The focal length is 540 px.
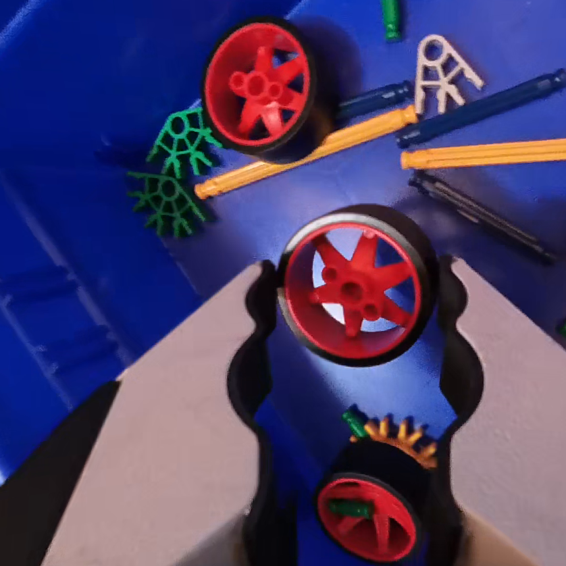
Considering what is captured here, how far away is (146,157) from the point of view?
228mm

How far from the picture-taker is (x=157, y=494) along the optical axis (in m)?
0.074

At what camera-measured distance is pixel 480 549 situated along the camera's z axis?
63mm

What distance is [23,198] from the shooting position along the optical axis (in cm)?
19.2

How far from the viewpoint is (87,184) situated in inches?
8.50

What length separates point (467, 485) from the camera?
0.227 ft

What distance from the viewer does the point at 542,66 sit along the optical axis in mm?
167

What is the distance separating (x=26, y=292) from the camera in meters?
0.173
